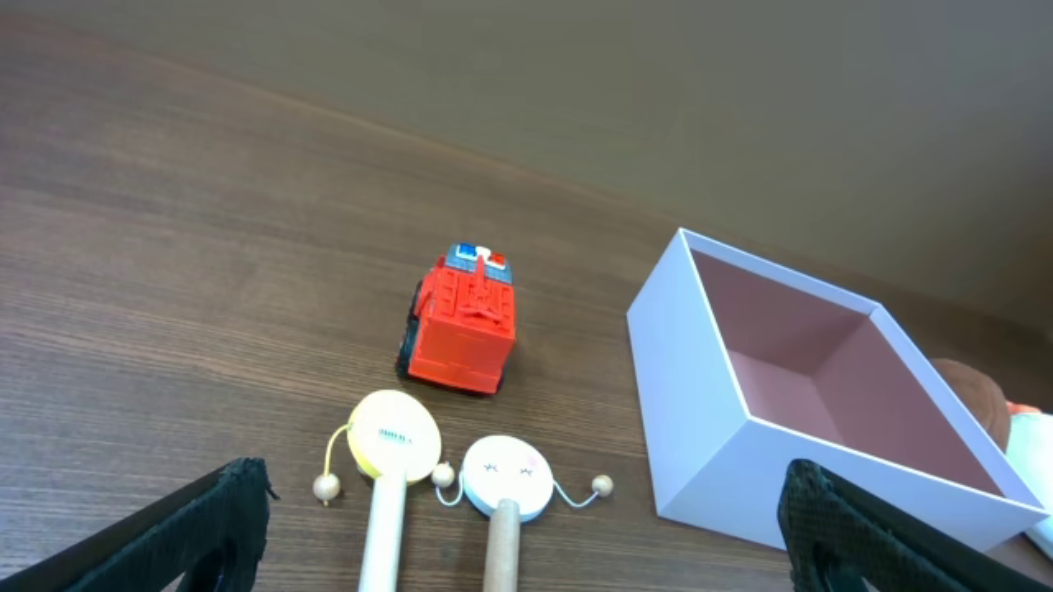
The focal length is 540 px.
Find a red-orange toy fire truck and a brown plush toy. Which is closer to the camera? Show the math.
Red-orange toy fire truck: pixel (458, 337), depth: about 27.6 cm
Brown plush toy: pixel (974, 387), depth: about 39.2 cm
Comparison: 27.6 < 39.2
Closer to the camera: red-orange toy fire truck
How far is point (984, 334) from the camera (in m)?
0.757
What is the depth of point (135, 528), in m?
0.067
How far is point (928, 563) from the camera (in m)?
0.061
